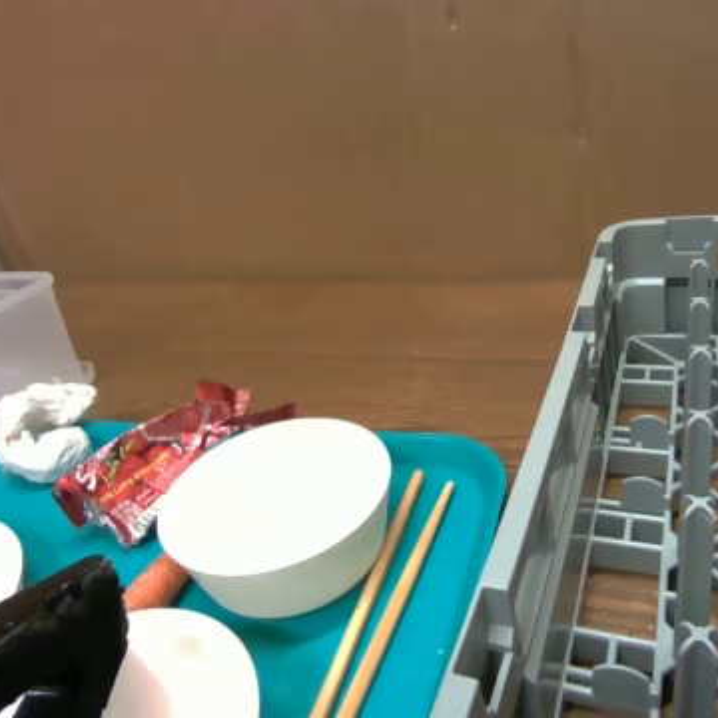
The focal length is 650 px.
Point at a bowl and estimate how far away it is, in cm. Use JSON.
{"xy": [272, 515], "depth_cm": 32.9}
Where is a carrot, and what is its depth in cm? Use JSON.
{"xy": [152, 591], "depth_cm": 31.9}
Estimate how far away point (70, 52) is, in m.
0.709
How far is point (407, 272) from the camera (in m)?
0.690
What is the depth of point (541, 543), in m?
0.226
